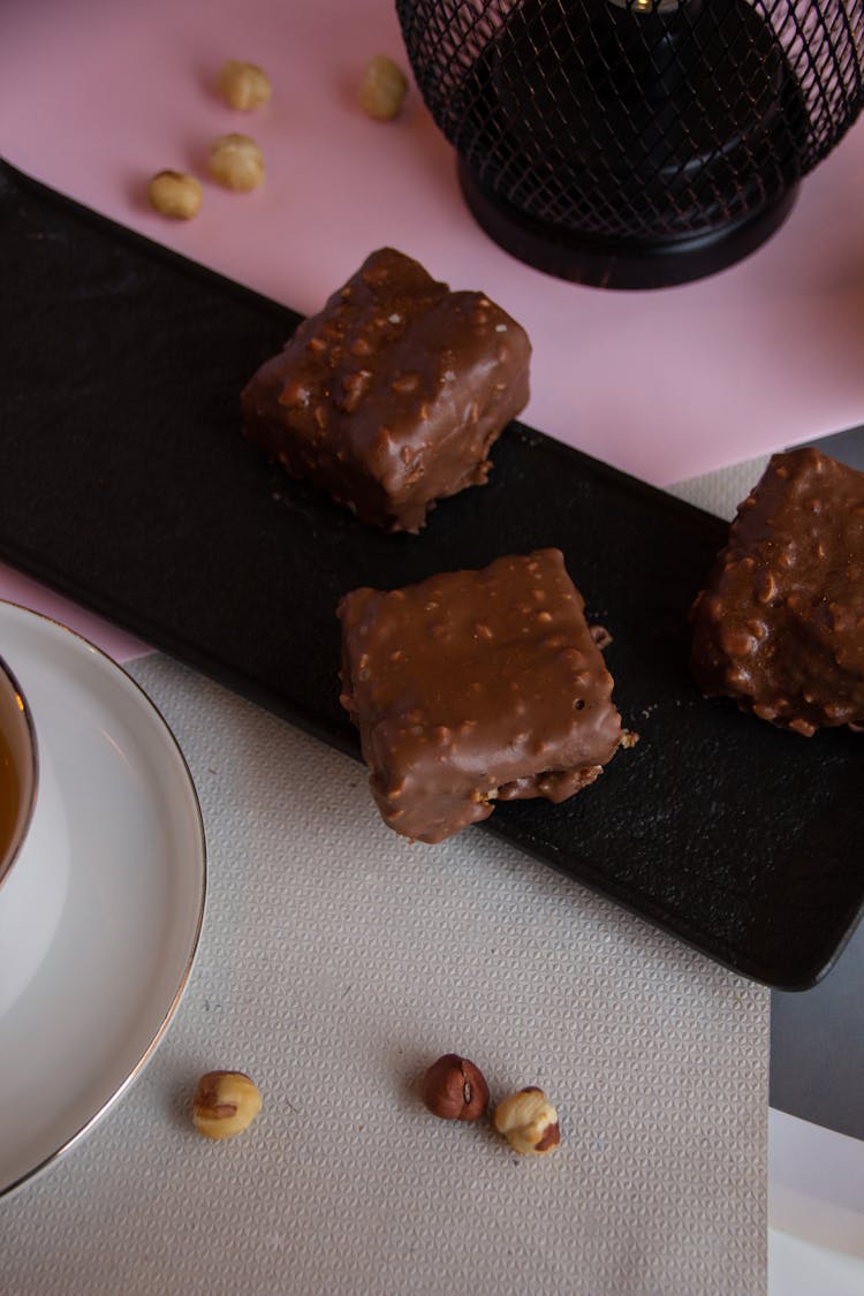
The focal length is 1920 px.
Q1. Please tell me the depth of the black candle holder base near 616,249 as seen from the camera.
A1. Estimated at 18.3 in.

